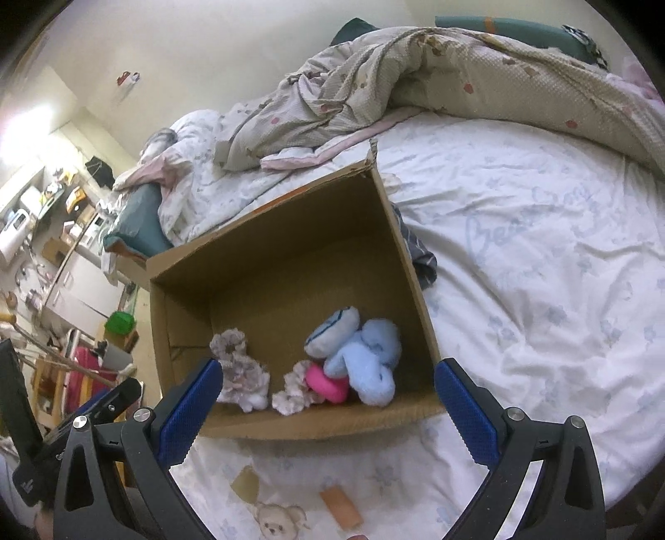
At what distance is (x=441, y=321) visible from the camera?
0.254 m

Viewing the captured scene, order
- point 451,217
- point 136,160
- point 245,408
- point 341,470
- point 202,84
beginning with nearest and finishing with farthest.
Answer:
1. point 341,470
2. point 245,408
3. point 451,217
4. point 202,84
5. point 136,160

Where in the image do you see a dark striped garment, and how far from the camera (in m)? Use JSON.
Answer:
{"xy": [419, 257], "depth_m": 0.270}

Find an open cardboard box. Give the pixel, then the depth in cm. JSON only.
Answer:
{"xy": [291, 257], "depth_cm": 30.5}

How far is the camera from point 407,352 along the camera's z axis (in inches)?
9.57

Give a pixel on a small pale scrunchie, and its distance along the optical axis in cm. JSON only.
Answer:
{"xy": [295, 392], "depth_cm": 24.4}

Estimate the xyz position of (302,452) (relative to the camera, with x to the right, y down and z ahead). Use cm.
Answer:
(-3.1, 18.3, 23.9)

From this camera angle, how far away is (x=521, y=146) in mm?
311

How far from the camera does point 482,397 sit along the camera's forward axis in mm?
73

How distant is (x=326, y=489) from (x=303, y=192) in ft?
0.937

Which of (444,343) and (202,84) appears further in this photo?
(202,84)

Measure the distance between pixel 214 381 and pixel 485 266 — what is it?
276 millimetres

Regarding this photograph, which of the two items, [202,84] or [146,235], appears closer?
[146,235]

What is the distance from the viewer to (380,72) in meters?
0.409

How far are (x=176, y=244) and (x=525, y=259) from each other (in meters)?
0.766

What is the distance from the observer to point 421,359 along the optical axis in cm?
23.6

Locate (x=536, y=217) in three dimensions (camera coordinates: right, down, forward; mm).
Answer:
(261, -89, 237)

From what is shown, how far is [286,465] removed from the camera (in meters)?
0.237

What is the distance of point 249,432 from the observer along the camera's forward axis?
19.4 centimetres

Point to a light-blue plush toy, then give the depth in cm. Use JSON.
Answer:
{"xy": [365, 357], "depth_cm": 19.5}

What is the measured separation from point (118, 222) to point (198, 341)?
1.493 feet

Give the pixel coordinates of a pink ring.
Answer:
[328,384]
